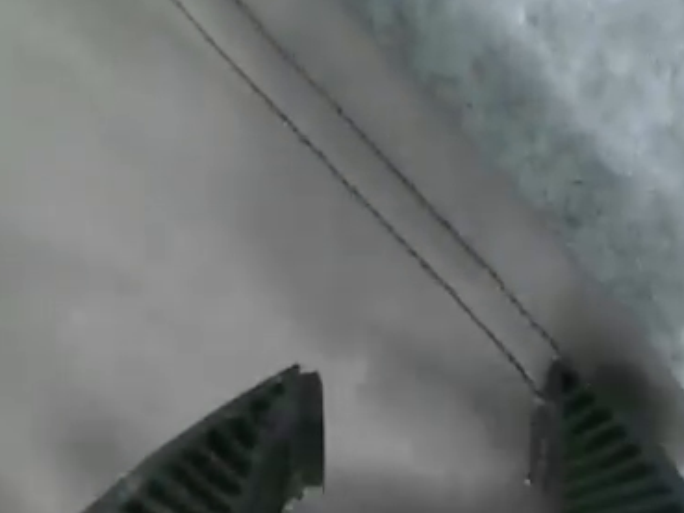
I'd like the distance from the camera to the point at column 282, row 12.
13.9 cm
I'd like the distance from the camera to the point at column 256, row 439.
11.4 cm
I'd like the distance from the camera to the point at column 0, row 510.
16.7 cm
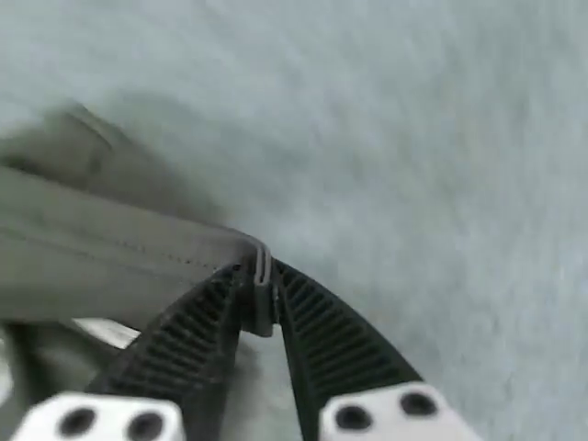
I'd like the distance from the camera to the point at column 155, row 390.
8.0 cm
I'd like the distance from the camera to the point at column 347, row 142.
20.4 cm
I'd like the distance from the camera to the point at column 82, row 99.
17.6 cm
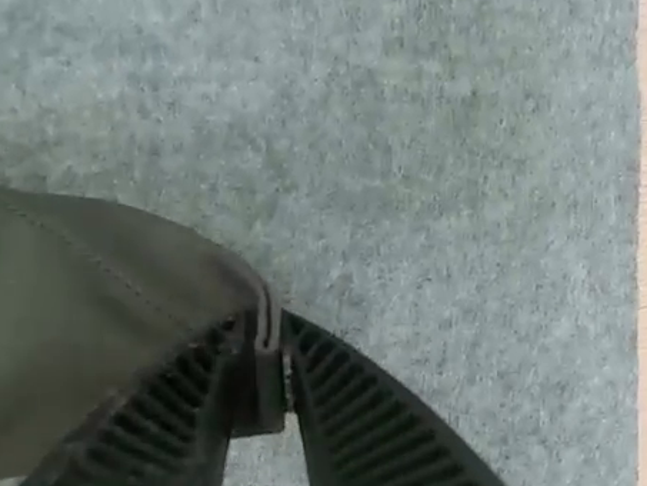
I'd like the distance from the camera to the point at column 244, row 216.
18.8 cm
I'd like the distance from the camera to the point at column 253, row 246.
19.1 cm
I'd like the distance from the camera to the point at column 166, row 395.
10.4 cm
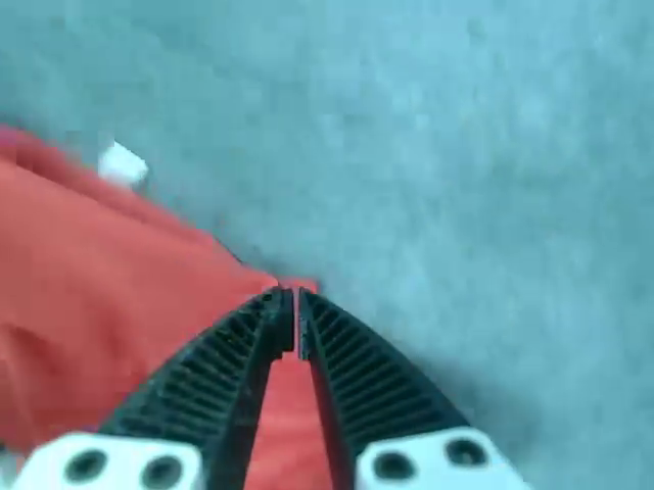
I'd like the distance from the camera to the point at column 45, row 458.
7.3 cm
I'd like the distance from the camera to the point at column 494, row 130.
17.9 cm
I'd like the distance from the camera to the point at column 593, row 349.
20.4 cm
